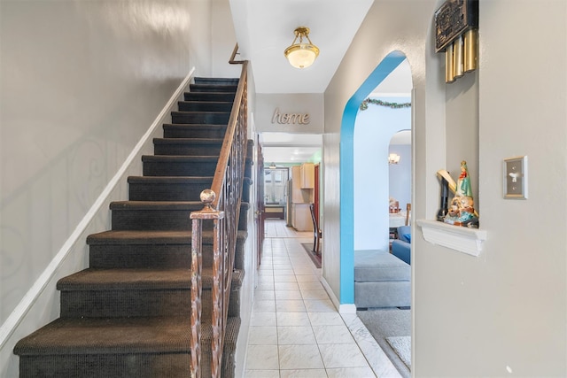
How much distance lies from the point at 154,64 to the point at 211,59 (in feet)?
10.0

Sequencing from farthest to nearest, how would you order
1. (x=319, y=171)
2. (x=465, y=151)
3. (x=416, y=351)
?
(x=319, y=171), (x=416, y=351), (x=465, y=151)

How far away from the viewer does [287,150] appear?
28.8 feet

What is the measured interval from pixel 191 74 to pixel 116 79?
2119mm

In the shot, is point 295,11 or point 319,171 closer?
point 295,11

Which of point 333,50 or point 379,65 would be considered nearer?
point 379,65

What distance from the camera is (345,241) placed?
2992 mm

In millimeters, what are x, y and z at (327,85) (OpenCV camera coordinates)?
(574, -1358, 3582)

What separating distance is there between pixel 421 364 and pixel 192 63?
14.3 ft

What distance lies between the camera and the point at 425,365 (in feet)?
4.67

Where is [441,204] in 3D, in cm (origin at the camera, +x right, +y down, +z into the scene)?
(78, 7, 134)

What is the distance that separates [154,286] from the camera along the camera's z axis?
1455 millimetres

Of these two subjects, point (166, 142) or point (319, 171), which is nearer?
point (166, 142)

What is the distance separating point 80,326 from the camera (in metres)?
1.37

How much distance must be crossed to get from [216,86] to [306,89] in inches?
49.5

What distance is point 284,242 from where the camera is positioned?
7191mm

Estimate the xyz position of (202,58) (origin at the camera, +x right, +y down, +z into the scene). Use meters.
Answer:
(-1.39, -2.23, 4.69)

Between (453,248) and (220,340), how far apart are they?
42.5 inches

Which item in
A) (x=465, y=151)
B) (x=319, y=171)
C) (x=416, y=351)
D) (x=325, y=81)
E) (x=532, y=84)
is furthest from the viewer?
(x=319, y=171)

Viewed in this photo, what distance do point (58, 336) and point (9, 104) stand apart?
1.05 m

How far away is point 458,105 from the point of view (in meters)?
1.28

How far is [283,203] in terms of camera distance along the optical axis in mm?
13523

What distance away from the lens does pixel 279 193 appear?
13.8 m
